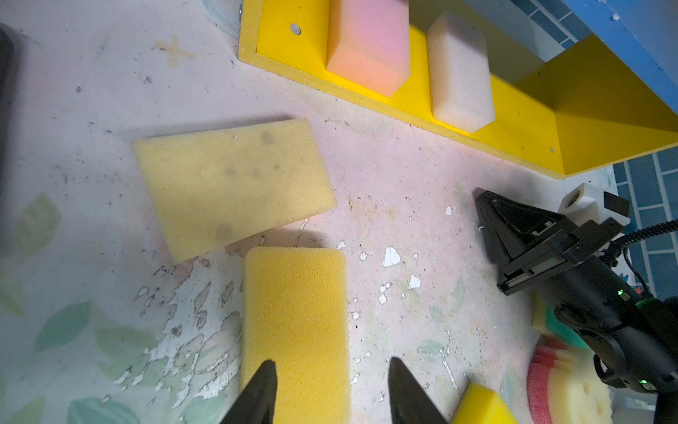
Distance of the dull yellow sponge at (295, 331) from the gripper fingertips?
about 63mm
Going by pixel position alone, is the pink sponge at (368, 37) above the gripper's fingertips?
yes
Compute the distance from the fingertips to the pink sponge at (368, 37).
about 226mm
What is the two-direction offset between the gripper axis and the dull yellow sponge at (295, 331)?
left: 21mm, then down: 34mm
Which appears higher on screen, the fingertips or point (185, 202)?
point (185, 202)
